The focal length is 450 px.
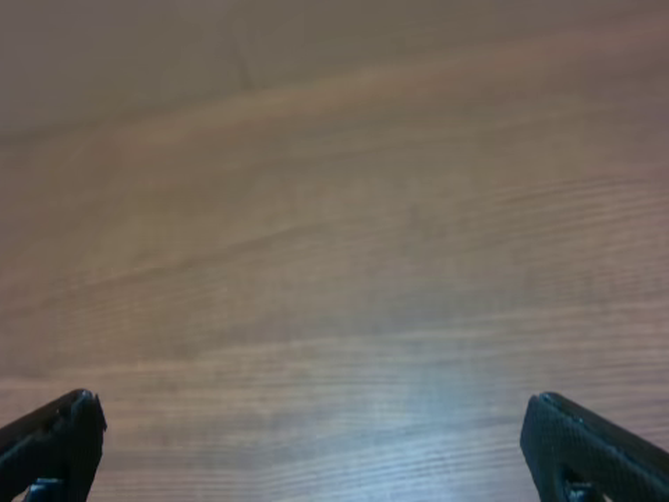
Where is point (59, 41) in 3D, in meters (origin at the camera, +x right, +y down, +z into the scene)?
(-0.332, -0.253, 0.524)

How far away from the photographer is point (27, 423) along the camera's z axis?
7.2 centimetres

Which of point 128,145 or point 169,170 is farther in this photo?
point 128,145

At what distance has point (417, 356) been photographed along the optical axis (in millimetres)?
331

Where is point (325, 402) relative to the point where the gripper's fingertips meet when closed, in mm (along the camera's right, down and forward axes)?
(-2, 73, 228)

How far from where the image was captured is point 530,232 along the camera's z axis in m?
0.379

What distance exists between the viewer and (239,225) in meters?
0.443

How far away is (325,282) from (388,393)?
0.108 metres

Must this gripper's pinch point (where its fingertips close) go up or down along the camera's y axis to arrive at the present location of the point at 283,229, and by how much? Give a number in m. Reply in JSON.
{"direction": "up", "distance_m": 0.055}

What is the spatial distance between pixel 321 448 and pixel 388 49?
0.467 meters

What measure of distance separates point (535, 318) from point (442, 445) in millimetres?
115

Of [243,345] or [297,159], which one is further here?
[297,159]

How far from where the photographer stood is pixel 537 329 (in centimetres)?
32.8

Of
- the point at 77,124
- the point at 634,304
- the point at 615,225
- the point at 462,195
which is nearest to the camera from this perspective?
the point at 634,304

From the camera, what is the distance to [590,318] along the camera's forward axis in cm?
32.6

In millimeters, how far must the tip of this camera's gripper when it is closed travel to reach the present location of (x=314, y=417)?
237

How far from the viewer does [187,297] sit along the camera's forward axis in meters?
0.399

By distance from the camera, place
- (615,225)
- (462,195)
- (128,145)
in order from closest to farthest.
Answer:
(615,225) → (462,195) → (128,145)

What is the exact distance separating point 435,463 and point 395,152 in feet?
0.965

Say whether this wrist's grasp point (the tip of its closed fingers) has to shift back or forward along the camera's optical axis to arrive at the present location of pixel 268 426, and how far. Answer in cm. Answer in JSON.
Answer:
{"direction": "forward", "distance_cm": 22.4}

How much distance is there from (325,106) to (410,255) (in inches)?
9.55

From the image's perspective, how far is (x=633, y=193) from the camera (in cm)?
38.4

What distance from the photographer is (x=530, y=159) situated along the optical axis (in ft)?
1.400

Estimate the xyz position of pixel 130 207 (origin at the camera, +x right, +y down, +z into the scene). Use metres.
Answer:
(-0.226, -0.049, 0.488)

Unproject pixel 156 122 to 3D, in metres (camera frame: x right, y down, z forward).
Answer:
(-0.235, -0.170, 0.583)

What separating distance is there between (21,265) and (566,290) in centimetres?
52.0

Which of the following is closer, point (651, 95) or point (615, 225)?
point (615, 225)
